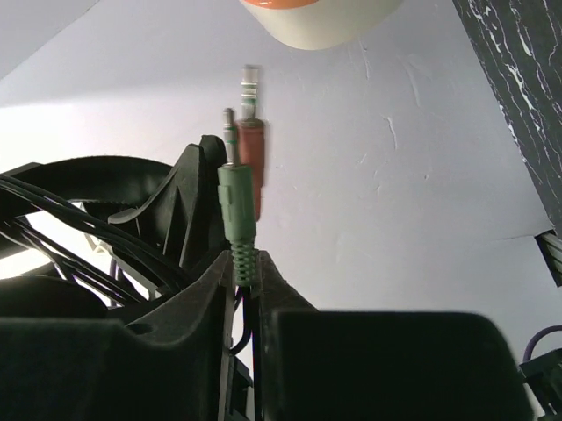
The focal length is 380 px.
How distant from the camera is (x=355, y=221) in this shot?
0.709m

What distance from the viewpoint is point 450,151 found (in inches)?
25.66

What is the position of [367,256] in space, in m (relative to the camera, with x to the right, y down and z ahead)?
(0.160, 0.086, 0.718)

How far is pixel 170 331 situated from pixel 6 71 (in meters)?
0.937

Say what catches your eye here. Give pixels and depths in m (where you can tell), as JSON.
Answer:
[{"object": "red plug", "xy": [251, 149]}, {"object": "green plug", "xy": [238, 206], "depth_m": 0.118}]

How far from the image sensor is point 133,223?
0.264 meters

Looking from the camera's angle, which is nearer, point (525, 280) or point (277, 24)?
point (277, 24)

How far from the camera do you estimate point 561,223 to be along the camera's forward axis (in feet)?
1.797

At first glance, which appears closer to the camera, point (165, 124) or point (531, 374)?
point (531, 374)

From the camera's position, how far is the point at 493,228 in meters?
0.667

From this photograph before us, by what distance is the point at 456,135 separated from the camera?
2.115 feet

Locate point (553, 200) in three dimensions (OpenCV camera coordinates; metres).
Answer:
(0.374, -0.014, 0.538)

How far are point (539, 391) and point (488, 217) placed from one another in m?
0.343

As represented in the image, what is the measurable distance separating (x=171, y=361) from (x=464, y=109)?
0.687m

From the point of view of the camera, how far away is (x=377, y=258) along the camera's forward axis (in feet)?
2.347

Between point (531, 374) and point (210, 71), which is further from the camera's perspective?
point (210, 71)

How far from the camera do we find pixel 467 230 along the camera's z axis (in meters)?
0.675

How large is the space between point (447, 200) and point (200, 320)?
0.665m
